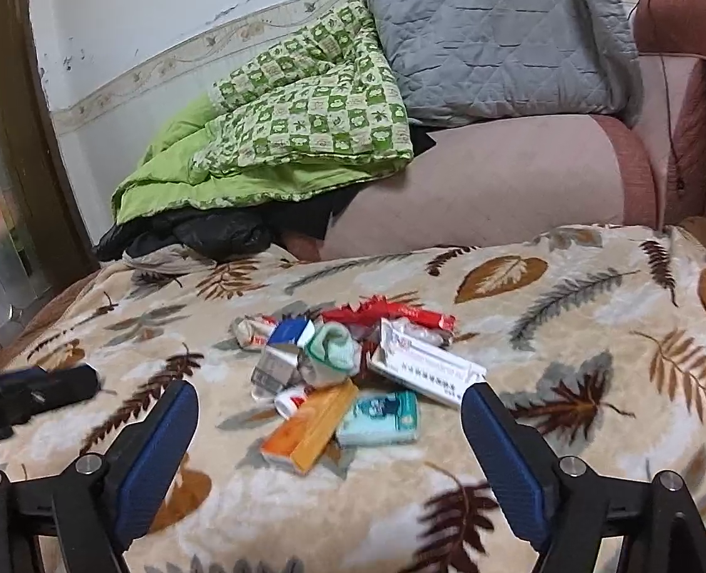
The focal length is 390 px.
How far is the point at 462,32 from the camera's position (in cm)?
63.4

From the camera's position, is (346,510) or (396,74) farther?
(396,74)

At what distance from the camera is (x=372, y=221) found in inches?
28.15

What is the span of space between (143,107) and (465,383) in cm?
119.6

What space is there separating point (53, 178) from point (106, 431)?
1129 millimetres

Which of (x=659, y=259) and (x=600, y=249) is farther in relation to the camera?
(x=600, y=249)

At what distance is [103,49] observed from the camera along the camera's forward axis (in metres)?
0.902

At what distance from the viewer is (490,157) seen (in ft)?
2.175

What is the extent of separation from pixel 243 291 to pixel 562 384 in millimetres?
534

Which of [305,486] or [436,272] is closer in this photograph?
[305,486]

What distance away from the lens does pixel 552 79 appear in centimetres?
64.5

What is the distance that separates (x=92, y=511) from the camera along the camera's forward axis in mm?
55

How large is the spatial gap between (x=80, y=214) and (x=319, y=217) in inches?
39.27

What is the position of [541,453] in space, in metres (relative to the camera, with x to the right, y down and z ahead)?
(0.046, 0.041, 0.079)

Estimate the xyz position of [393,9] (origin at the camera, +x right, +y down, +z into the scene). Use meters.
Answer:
(0.095, -0.577, 0.649)

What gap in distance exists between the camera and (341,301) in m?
0.573

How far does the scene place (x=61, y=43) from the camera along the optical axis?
0.891 metres
